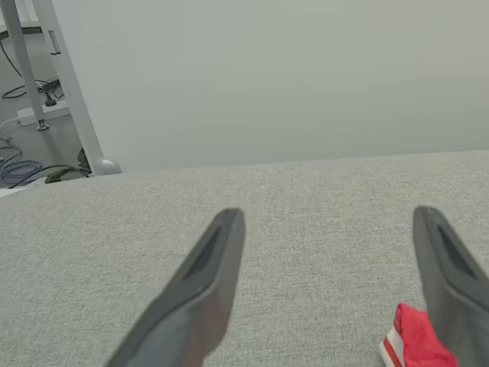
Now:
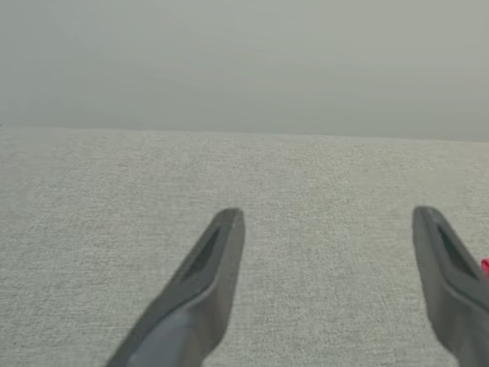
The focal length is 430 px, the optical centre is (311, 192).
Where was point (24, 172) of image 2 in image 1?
[171, 213]
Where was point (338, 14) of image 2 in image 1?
[424, 33]
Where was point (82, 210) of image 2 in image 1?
hidden
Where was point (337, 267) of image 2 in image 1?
hidden
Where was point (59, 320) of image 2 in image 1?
[236, 347]
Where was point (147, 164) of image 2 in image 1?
[274, 197]
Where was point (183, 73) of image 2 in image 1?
[278, 106]
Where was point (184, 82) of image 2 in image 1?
[279, 114]
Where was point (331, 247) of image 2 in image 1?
hidden
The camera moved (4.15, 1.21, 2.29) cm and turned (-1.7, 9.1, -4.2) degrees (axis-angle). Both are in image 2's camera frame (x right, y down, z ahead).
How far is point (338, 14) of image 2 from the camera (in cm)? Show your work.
Same point in image 1: (424, 33)
Lens distortion: small
With the camera's turn undone = (424, 33) rotated by (1.7, -9.1, 4.2) degrees = (366, 30)
Parallax in x = 366 - 338 = 28 px
Pixels from centre = 366 - 311 = 55 px
Depth = (focal length * move right - pixels from centre * move ahead) / parallax = (430 * 4.15 - 55 * 2.29) / 28 = (1784.5 - 125.95) / 28 = 1658.55 / 28 = 59.2 cm
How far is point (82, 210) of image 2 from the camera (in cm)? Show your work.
Same point in image 1: hidden, so can't triangulate
Depth ~ 29.3 cm
